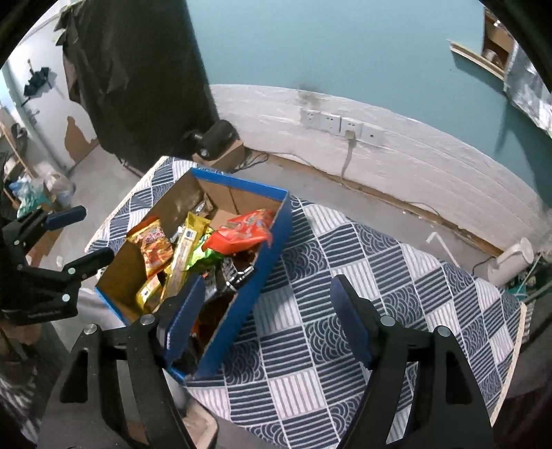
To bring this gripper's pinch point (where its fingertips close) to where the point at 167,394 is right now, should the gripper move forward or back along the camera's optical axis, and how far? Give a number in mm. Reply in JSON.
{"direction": "back", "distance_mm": 84}

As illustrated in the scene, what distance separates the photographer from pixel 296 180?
3.278ft

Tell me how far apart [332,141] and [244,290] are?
0.755 metres

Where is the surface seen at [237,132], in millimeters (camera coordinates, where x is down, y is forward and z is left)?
(-496, 1079, 161)

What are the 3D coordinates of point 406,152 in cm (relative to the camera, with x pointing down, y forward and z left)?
(-26.6, 63.5, -51.4)

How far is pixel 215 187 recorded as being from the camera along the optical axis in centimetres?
41.7

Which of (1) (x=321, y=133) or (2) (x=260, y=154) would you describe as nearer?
(1) (x=321, y=133)

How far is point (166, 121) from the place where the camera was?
0.816 metres

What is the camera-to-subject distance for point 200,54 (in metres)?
0.740

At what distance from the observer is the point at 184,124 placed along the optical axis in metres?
0.907

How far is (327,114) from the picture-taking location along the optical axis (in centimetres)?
72.2

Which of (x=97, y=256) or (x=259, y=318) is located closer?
(x=97, y=256)

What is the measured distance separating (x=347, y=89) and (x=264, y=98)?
37.6 cm

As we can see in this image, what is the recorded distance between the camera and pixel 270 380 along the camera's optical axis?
25.4 cm

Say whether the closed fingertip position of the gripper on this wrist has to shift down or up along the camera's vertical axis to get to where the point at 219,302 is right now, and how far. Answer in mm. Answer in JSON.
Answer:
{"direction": "down", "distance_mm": 58}

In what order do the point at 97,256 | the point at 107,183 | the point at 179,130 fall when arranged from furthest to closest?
the point at 107,183
the point at 179,130
the point at 97,256

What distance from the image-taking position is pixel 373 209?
2.777 ft

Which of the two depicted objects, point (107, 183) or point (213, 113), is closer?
point (213, 113)

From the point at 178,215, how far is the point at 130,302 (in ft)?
0.682

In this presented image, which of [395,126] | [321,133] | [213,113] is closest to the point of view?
[395,126]

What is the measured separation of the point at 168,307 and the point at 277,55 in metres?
0.852

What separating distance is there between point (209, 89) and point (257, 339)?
3.603 ft

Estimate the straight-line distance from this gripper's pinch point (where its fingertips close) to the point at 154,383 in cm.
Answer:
9.2

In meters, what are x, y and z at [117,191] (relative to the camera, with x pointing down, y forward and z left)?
(-0.223, 1.202, 1.037)

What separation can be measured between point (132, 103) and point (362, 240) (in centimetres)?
92.7

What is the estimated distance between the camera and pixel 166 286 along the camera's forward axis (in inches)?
12.12

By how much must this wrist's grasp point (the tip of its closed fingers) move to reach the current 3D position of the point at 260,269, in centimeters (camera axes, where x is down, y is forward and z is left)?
(2.8, 16.9, 1.0)
